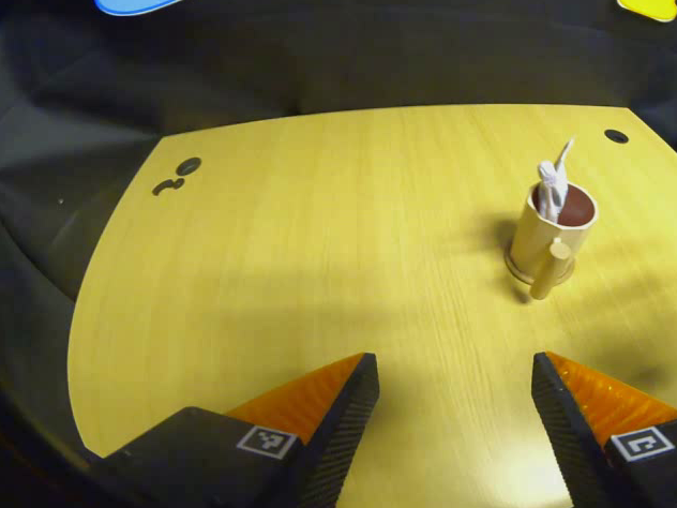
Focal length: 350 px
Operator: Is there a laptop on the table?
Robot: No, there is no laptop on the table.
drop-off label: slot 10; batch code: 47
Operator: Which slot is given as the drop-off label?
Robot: Slot 10
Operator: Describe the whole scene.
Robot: A light wooden tabletop is seen from above, with dark material around its far and left sides. A beige mug with a whitish object sticking out of it stands toward the right. Two gripper fingers with orange inner parts and black-and-white markers reach in from the bottom.
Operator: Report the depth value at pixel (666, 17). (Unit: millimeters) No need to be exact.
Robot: 254
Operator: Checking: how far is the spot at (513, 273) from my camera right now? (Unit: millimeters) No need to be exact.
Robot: 356
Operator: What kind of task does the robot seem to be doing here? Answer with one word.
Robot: Manipulation
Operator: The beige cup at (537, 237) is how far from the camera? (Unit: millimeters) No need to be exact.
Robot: 297
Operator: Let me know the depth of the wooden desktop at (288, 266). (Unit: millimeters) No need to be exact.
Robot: 429
